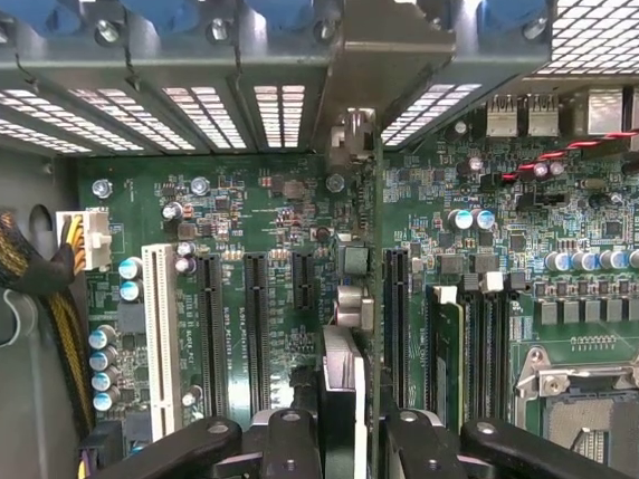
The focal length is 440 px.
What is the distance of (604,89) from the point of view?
0.567 feet

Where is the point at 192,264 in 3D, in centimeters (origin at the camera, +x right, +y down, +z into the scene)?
(-5.4, 1.1, 18.8)

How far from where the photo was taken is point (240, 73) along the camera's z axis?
0.296 feet

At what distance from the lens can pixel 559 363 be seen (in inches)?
8.07

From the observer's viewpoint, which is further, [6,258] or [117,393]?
[117,393]

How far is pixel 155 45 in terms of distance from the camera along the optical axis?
0.271ft

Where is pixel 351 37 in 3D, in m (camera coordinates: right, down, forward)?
(0.006, -0.037, 0.081)

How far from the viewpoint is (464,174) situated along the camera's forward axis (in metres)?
0.198

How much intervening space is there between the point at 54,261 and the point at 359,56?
0.390 feet

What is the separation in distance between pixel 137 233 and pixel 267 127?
85mm

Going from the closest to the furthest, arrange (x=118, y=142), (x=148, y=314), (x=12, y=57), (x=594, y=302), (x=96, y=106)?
(x=12, y=57) → (x=96, y=106) → (x=118, y=142) → (x=148, y=314) → (x=594, y=302)

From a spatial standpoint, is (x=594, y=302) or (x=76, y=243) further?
(x=594, y=302)

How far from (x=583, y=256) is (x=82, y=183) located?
22.2 cm

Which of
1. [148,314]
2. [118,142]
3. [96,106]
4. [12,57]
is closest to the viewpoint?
[12,57]

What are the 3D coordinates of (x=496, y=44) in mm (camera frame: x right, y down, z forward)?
(35, -38, 87)

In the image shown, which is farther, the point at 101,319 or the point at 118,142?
the point at 101,319

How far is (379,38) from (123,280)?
0.508 ft

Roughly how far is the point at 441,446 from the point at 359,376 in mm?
30

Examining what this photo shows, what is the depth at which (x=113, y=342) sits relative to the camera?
0.621ft

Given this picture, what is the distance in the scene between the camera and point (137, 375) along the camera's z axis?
0.191 metres

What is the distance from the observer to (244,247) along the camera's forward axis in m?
0.193

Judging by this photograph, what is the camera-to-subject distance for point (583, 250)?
0.204 meters

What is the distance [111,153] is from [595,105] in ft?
0.638
